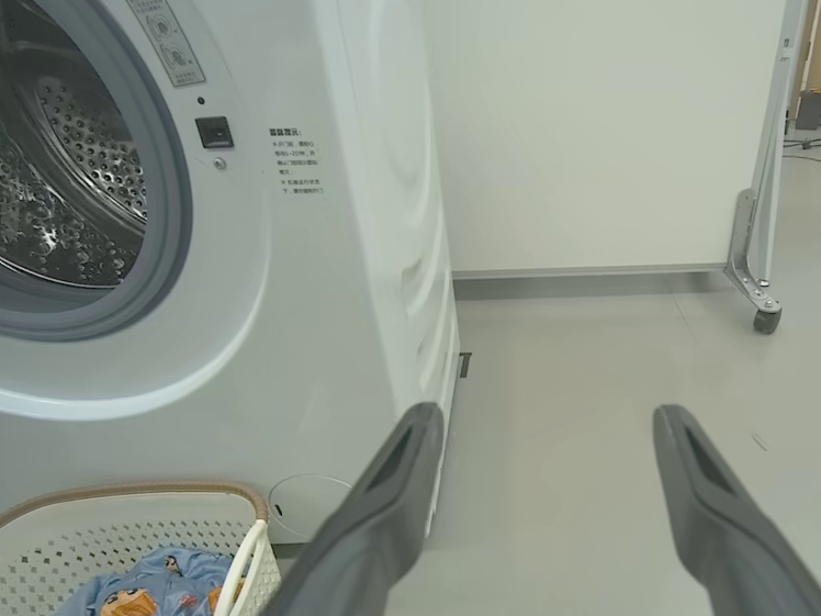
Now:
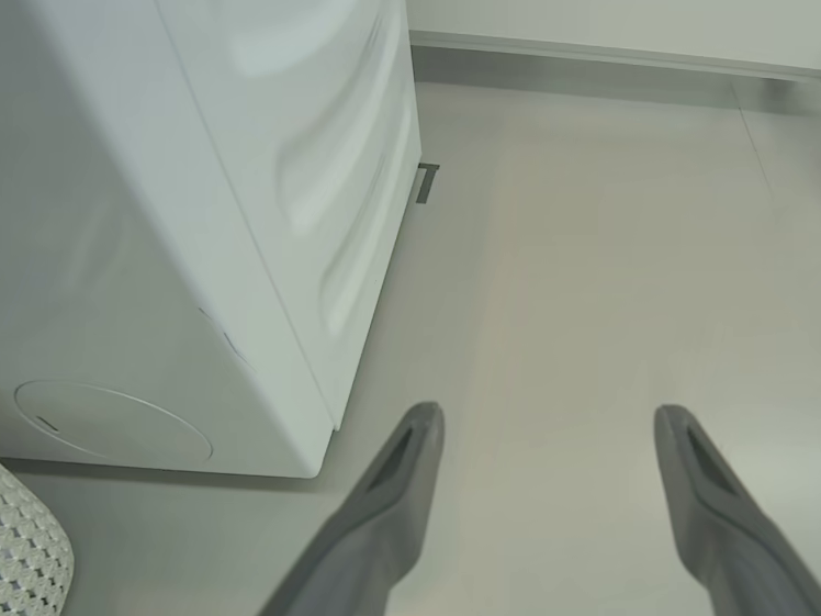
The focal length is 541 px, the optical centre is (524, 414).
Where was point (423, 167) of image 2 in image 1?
[462, 354]
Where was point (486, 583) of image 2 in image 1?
[541, 591]
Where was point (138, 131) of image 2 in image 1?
[389, 352]
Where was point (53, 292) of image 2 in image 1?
[328, 425]
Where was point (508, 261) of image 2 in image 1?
[527, 407]
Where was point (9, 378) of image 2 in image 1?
[277, 479]
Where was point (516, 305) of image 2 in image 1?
[536, 432]
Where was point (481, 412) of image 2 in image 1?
[522, 496]
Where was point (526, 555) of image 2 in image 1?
[563, 573]
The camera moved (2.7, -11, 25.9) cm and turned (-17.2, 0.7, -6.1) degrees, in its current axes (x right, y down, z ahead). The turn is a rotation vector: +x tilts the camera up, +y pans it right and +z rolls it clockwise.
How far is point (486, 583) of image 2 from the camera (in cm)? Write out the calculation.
In image 1: (541, 591)
Lens distortion: small
Without the rotation = (541, 591) rotated by (17.2, -0.7, 6.1) degrees = (524, 423)
Parallax in y = 423 - 583 = -160 px
Pixels from centre = 423 - 414 = 9 px
Depth = (focal length * move down - pixels from centre * move ahead) / parallax = (541 * (-11) - 9 * 25.9) / (-160) = (-5951 - 233.1) / (-160) = -6184.1 / (-160) = 38.7 cm
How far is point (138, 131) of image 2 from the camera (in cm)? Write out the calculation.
In image 1: (389, 352)
Lens distortion: small
Without the rotation = (389, 352) rotated by (17.2, -0.7, 6.1) degrees = (387, 159)
Parallax in x = 387 - 138 = 249 px
Pixels from centre = 387 - 524 = -137 px
Depth = (focal length * move right - pixels from centre * move ahead) / parallax = (541 * 2.7 - (-137) * 25.9) / 249 = (1460.7 - (-3548.3)) / 249 = 5009 / 249 = 20.1 cm
